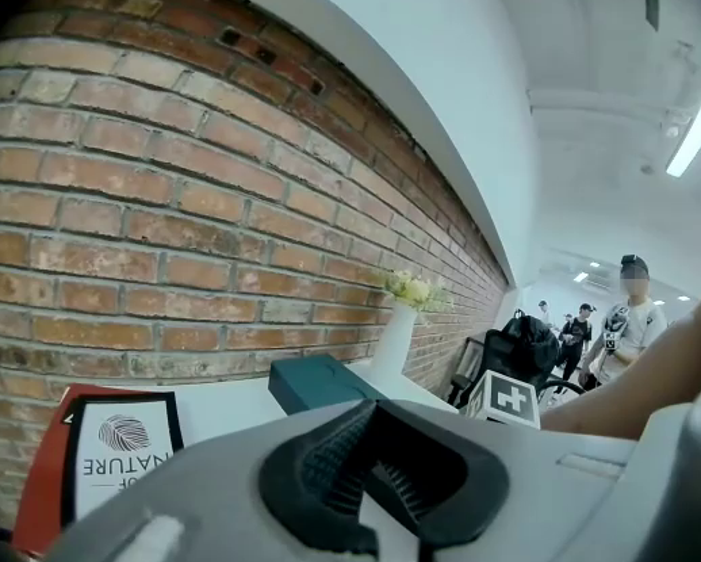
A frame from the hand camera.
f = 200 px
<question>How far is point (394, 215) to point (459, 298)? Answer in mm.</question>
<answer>Around 805 millimeters, point to point.</answer>
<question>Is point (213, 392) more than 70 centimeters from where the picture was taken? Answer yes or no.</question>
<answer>No</answer>
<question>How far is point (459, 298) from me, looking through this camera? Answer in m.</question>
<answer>Maybe 1.116 meters.</answer>
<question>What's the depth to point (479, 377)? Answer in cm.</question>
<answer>Depth: 108.0 centimeters.</answer>
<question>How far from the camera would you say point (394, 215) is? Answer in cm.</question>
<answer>The depth is 57.7 centimeters.</answer>
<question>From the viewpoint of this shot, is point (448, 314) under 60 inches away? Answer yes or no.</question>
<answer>Yes</answer>
